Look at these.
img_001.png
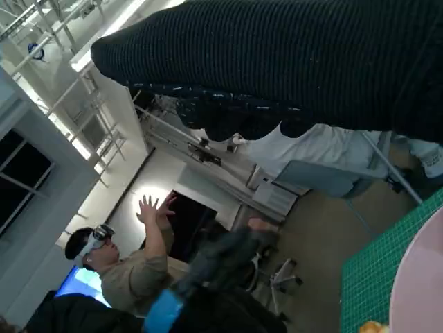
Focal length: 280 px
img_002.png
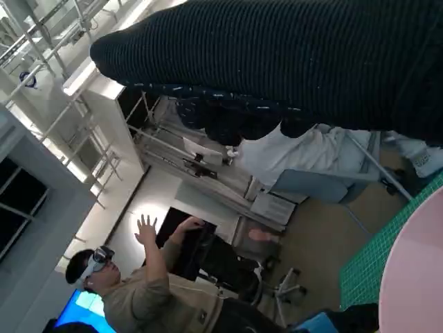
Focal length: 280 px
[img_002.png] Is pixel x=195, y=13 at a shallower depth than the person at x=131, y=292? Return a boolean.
True

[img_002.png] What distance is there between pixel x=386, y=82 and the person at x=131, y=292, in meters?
About 1.242 m

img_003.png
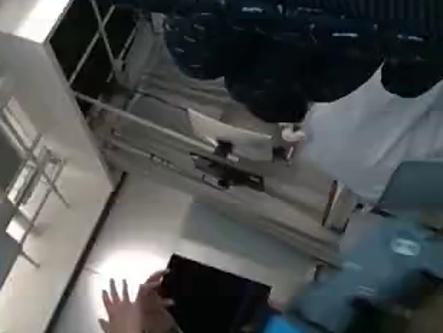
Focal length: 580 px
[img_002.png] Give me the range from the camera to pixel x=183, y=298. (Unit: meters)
About 1.211 m

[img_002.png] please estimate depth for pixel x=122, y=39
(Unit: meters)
About 0.094 m

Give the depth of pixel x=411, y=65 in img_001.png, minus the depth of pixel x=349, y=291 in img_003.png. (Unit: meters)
-0.140 m

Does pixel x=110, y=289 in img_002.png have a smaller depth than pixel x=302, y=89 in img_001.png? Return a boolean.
False

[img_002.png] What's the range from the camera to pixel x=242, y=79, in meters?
About 0.082 m

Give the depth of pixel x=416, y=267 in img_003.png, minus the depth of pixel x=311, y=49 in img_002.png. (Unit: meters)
0.115 m

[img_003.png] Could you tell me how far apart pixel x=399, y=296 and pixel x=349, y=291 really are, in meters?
About 0.017 m

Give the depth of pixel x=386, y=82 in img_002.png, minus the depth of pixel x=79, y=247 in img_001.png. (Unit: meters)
-1.086 m

